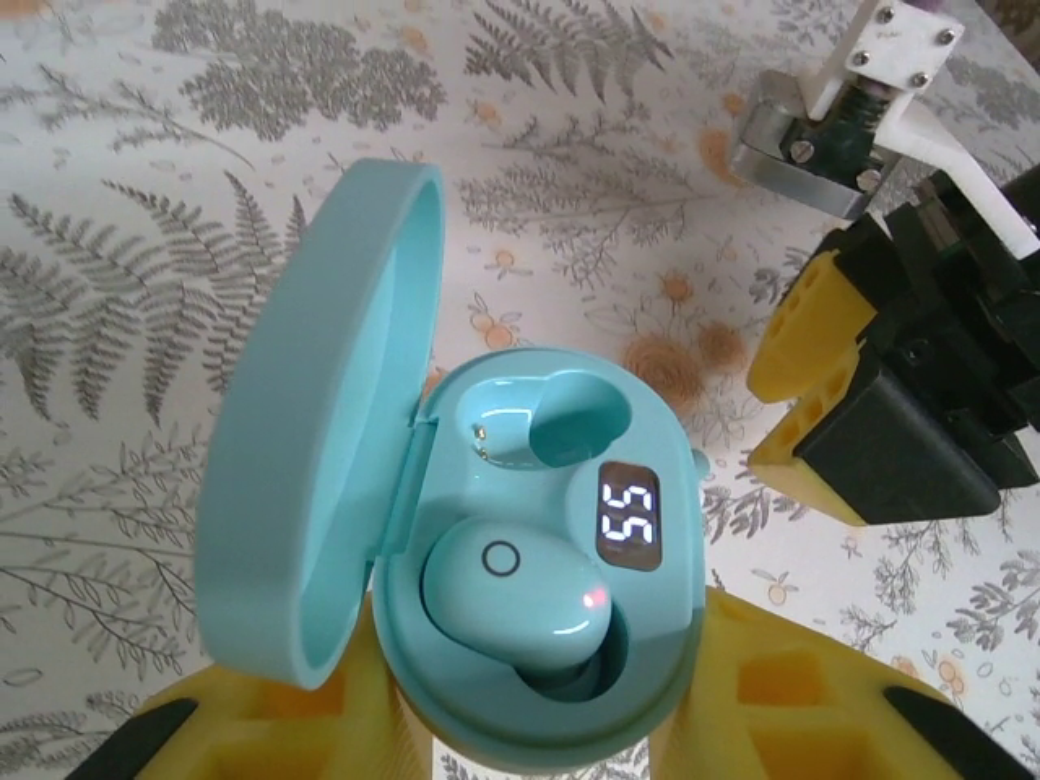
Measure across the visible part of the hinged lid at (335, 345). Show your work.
Physical size ~ 5.1 cm
Endpoints: (247, 671), (386, 161)
Size in the image = sqrt((386 - 247)**2 + (671 - 161)**2) = 529 px
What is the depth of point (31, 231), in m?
0.221
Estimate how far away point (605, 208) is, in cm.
32.6
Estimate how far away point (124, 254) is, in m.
0.229
